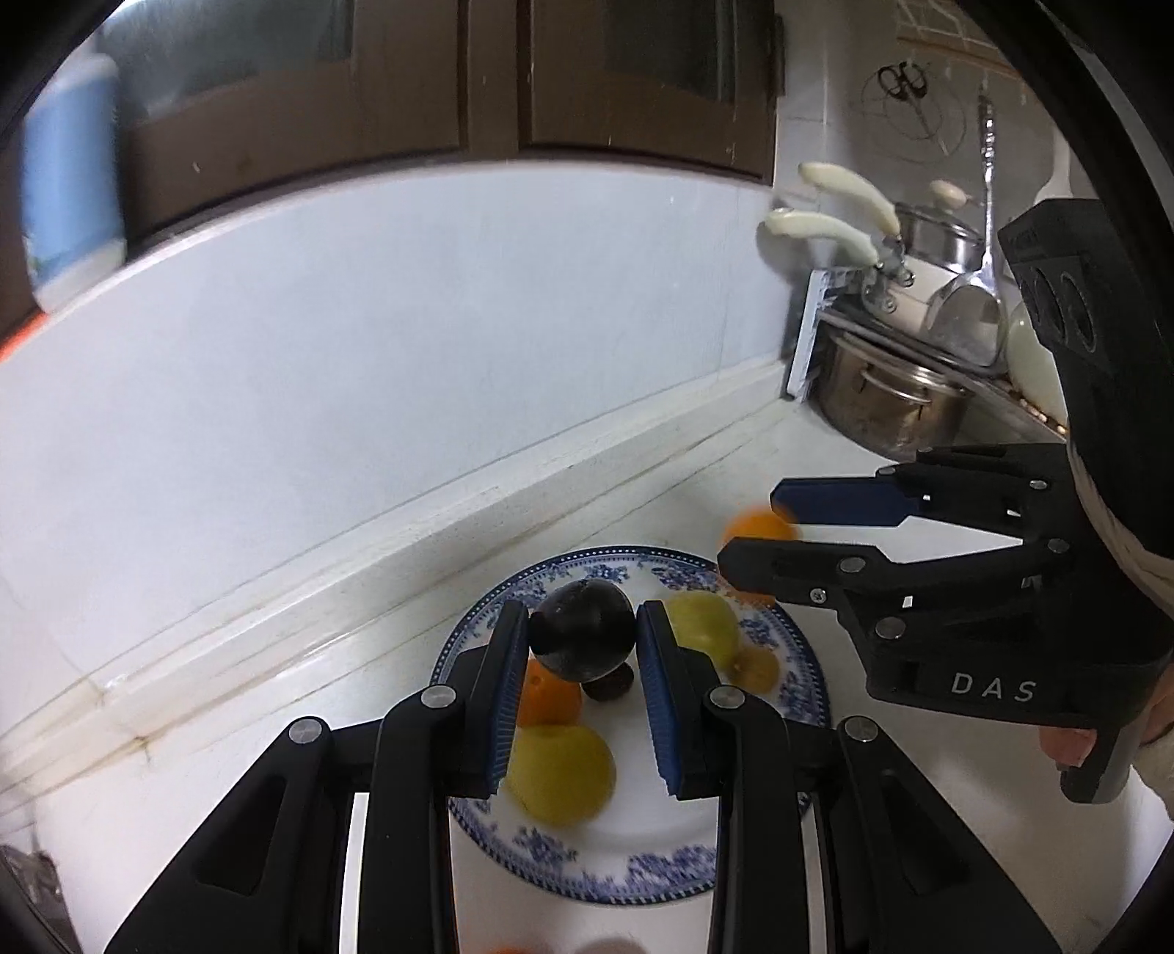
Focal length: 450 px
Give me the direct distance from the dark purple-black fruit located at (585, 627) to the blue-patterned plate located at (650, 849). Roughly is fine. 141 millimetres
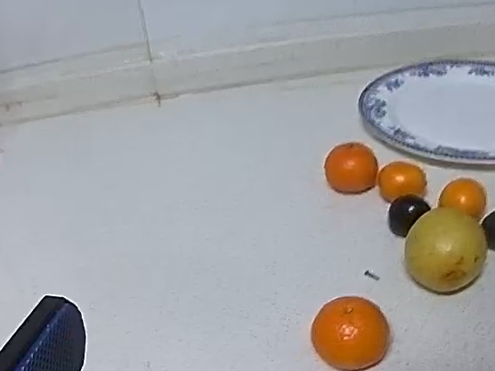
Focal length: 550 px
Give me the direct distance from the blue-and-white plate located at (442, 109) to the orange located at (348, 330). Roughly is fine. 309 millimetres
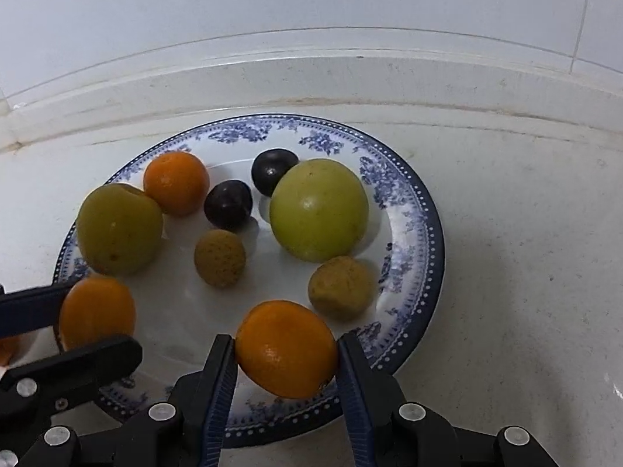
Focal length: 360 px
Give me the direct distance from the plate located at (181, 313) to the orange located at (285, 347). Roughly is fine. 84 millimetres
